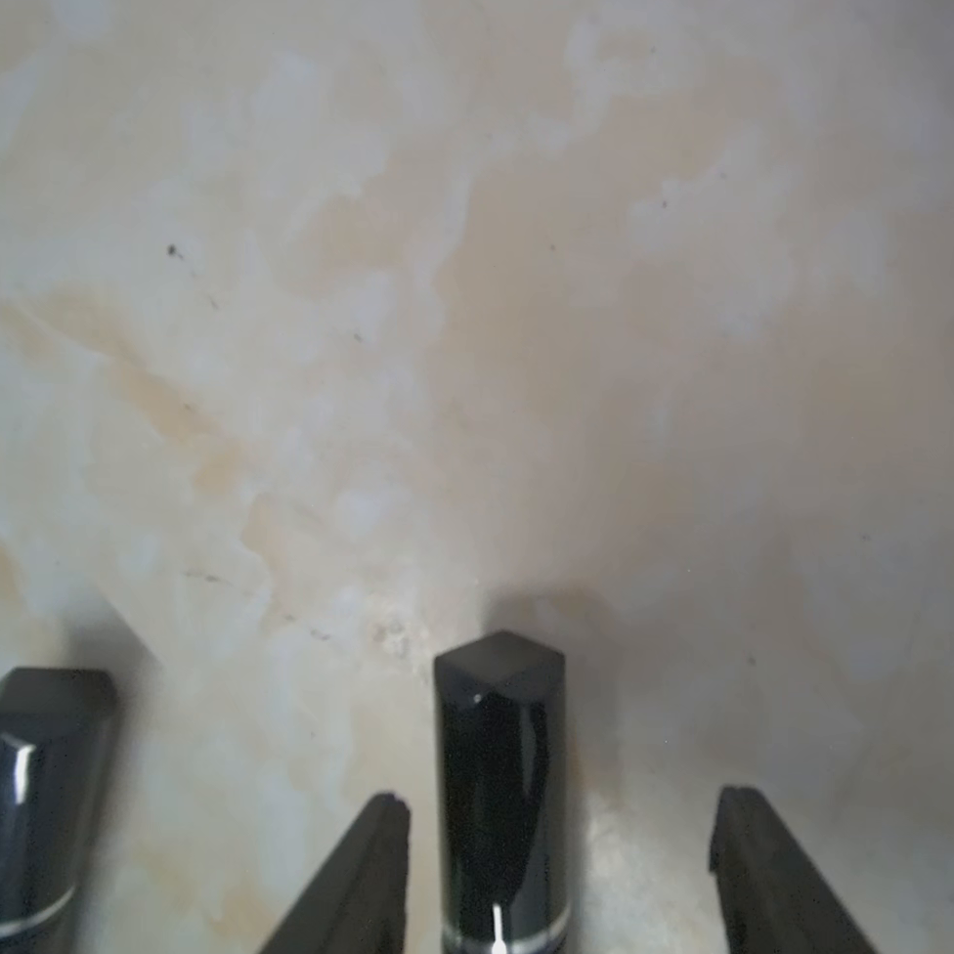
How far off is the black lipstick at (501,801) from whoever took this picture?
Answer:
4 inches
